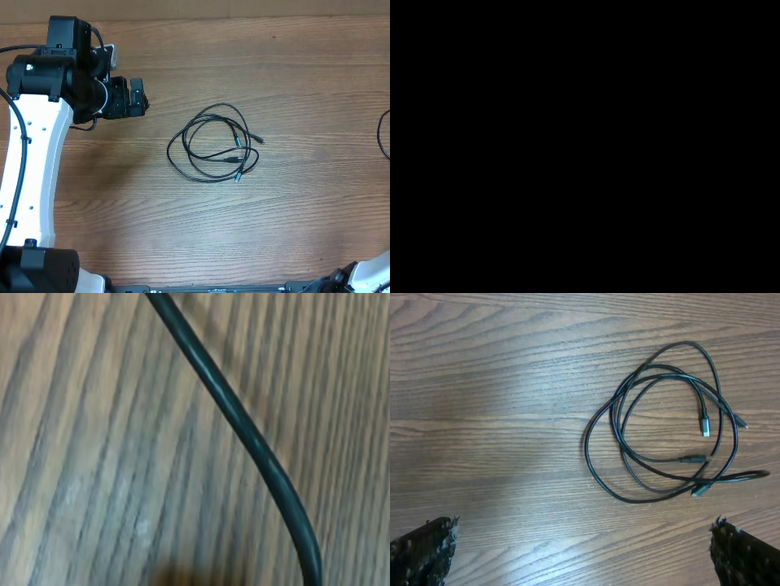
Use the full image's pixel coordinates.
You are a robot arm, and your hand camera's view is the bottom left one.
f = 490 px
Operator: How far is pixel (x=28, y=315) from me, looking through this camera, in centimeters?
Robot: 16.0
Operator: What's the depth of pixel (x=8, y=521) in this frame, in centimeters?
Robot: 15.4
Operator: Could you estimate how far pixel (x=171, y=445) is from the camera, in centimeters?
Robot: 15.1
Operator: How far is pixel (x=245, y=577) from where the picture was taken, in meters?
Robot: 0.144
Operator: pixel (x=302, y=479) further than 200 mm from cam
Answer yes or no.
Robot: no
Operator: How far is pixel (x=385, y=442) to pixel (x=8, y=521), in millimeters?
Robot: 117
